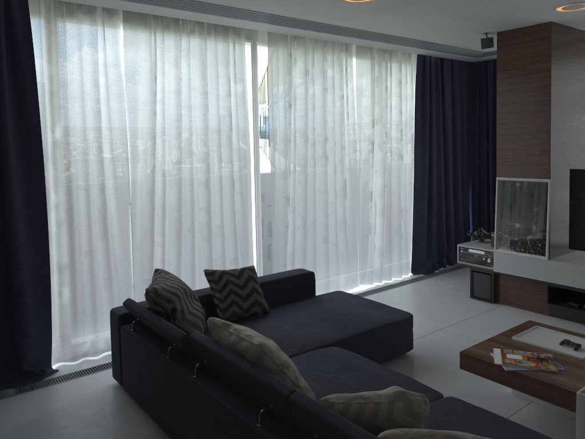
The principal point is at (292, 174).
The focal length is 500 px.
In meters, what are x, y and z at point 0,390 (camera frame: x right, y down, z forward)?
(-1.88, 1.39, 3.25)

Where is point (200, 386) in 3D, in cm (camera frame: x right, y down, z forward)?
(-43, 98, 233)

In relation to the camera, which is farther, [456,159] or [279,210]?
[456,159]

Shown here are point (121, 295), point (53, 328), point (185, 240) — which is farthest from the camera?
point (185, 240)

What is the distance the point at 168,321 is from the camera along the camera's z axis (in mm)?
2917

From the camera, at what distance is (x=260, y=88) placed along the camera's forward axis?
4775mm

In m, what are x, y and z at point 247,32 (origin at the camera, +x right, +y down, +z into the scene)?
(-0.40, -1.28, 4.55)

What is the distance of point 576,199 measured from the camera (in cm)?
435

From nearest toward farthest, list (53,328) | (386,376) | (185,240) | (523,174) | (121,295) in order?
(386,376), (53,328), (121,295), (185,240), (523,174)

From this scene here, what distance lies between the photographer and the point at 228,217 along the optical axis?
4421 mm

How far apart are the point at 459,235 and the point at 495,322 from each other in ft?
7.15

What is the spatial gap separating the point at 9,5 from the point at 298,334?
283cm

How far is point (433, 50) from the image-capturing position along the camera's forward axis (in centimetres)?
549

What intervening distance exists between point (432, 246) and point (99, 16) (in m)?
4.43

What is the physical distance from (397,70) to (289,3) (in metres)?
2.33

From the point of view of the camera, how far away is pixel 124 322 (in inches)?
126

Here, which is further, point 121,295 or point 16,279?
point 121,295

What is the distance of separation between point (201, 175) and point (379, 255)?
7.65 ft

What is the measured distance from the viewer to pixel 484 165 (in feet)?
21.0

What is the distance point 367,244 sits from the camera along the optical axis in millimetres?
5389

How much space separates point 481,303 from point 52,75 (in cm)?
419

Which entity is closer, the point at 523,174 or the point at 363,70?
the point at 523,174

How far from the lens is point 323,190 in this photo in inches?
197
